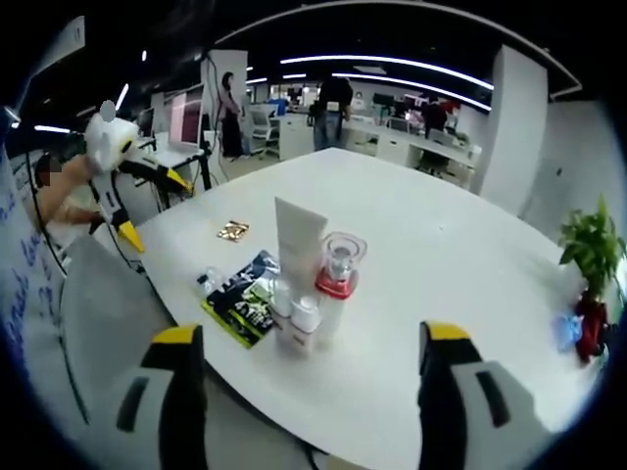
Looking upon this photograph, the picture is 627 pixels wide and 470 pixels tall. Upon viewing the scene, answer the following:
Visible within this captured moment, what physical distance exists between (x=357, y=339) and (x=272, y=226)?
31.4 cm

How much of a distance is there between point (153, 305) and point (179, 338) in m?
0.298

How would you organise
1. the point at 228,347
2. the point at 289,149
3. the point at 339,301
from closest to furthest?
the point at 339,301, the point at 228,347, the point at 289,149

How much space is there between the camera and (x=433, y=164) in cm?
252.3

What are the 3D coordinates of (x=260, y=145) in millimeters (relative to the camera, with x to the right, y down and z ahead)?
(-944, -1613, 3442)

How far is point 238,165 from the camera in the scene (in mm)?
2955

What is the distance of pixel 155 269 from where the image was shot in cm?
33.3

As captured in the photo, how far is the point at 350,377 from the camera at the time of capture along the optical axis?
214mm

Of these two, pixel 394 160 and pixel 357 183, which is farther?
pixel 394 160

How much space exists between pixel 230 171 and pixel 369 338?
9.703 ft

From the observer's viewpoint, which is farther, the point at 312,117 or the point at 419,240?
the point at 312,117

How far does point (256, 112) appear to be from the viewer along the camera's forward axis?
3.060 meters

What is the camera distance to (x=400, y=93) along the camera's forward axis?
4.067 m

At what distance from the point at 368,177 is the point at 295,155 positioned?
7.938 ft

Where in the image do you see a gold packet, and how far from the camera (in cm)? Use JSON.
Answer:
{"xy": [232, 231], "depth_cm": 45.5}

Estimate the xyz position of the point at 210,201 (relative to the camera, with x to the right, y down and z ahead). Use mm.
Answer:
(-312, -99, 573)

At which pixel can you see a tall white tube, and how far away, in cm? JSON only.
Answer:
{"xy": [299, 240], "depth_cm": 19.3}

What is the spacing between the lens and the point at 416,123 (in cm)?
336.5

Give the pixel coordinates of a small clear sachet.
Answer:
(206, 282)

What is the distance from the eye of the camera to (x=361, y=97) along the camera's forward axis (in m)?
4.446

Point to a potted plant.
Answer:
[592,245]
